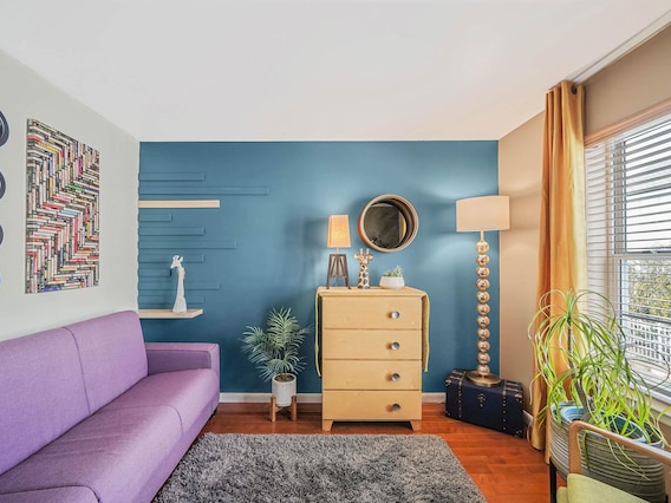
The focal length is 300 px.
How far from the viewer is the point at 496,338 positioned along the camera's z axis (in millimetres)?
2881

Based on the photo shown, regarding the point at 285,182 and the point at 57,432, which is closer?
the point at 57,432

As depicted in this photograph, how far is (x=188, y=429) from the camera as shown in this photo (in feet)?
6.08

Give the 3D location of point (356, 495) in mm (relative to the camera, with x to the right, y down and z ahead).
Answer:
(108, 1346, 1682)

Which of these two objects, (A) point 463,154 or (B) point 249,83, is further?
(A) point 463,154

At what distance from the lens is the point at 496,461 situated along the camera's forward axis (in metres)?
2.06

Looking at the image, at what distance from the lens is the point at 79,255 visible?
2.10m

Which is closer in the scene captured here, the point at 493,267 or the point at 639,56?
the point at 639,56

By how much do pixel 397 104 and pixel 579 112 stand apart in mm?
1112

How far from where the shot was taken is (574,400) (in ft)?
5.48

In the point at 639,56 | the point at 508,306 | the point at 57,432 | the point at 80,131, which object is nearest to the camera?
the point at 57,432

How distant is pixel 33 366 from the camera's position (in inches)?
54.6

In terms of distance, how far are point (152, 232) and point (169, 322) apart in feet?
2.89

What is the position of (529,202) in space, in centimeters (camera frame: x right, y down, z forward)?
(155, -39, 251)

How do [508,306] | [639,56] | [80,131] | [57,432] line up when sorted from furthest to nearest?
[508,306] → [80,131] → [639,56] → [57,432]

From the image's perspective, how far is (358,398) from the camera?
234 centimetres

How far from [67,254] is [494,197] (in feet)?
10.4

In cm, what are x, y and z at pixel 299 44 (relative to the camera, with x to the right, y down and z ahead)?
(-19, -107, 156)

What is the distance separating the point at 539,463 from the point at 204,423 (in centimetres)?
233

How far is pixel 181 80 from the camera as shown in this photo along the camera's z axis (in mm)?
1862

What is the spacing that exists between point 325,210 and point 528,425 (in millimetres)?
2333

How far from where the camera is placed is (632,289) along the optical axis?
71.1 inches

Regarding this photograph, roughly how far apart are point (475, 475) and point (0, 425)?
2.46 meters
